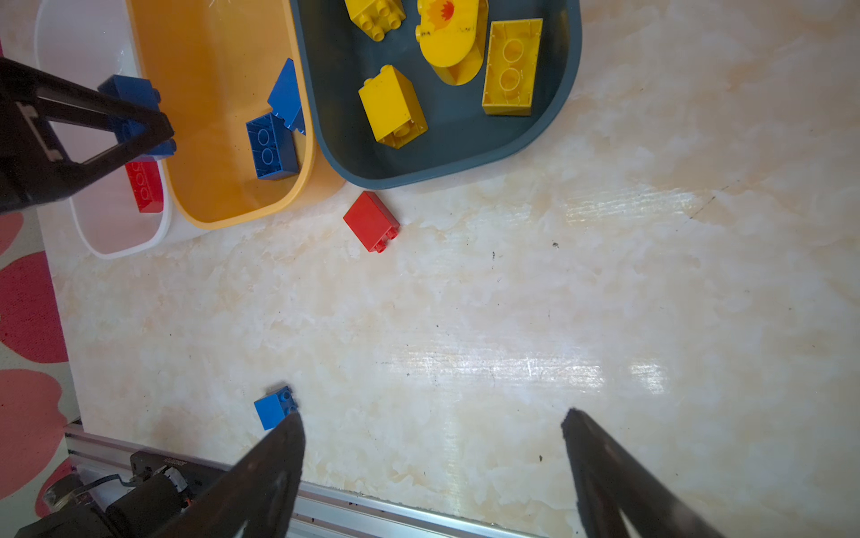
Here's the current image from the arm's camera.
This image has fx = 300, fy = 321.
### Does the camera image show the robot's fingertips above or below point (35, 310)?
Below

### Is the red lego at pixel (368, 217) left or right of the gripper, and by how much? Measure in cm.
Left by 5.2 centimeters

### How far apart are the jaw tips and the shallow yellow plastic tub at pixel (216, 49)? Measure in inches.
15.4 inches

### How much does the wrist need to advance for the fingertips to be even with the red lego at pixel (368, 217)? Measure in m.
0.180 meters

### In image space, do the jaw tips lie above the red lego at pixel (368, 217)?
No

